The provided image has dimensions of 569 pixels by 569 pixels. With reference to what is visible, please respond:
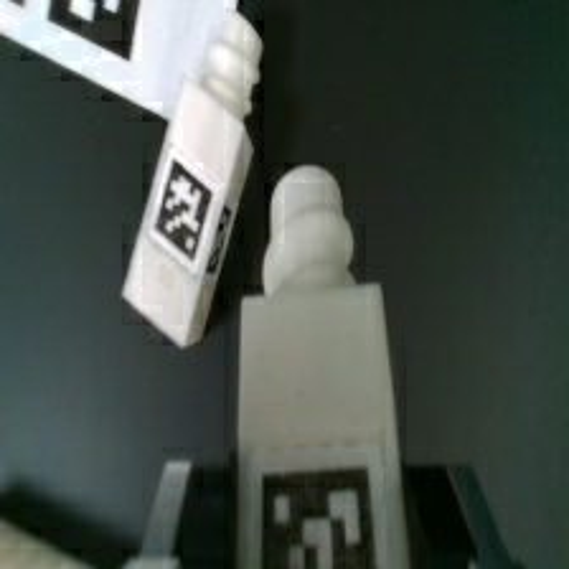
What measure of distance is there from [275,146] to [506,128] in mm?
116

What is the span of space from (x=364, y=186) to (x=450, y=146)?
0.04 metres

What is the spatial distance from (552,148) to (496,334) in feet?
0.19

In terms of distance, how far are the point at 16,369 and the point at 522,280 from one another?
0.855 feet

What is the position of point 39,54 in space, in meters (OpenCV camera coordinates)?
(-0.132, -0.067, 0.214)

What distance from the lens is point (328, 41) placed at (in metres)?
0.21

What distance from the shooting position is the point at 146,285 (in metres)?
0.18

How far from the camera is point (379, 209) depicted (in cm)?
20.4

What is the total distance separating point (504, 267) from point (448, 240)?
0.03 metres

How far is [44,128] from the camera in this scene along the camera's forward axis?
21.3cm

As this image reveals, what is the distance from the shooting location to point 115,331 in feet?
0.69

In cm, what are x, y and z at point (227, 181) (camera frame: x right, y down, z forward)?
(-2.7, -2.4, 17.7)

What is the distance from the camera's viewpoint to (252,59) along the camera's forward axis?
0.619ft

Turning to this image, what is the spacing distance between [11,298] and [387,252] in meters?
0.20

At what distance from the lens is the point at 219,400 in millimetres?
206

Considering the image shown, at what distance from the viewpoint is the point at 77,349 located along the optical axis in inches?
8.28

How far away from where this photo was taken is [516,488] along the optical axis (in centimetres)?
19.9

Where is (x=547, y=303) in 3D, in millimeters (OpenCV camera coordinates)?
(128, 7, 199)
